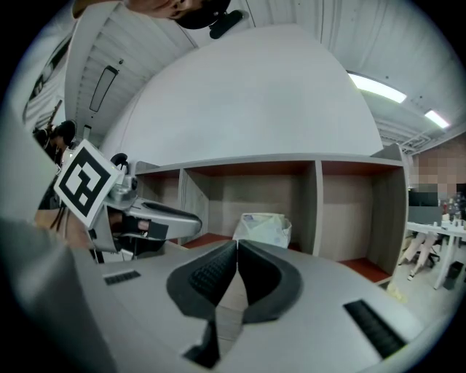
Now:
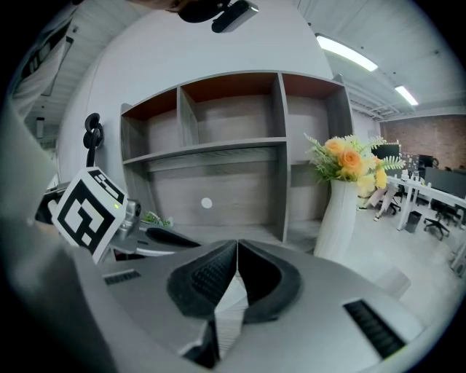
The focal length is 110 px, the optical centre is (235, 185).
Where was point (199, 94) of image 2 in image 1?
[209, 173]
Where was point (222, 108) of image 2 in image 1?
[237, 190]
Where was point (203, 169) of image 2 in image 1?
hidden
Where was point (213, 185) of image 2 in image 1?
hidden
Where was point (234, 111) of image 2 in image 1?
[252, 195]
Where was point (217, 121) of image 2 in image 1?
[230, 204]
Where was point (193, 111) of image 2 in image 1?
[203, 190]
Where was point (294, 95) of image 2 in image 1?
[333, 175]
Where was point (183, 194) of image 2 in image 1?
hidden
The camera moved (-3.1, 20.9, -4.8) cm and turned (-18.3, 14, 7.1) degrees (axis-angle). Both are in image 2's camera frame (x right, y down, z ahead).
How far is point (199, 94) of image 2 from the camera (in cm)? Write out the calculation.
Same point in image 1: (209, 173)
Lens distortion: too large to triangulate
Depth ≈ 31.9 cm
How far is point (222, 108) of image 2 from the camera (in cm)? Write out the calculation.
Same point in image 1: (237, 190)
Lens distortion: too large to triangulate
Depth ≈ 37.9 cm
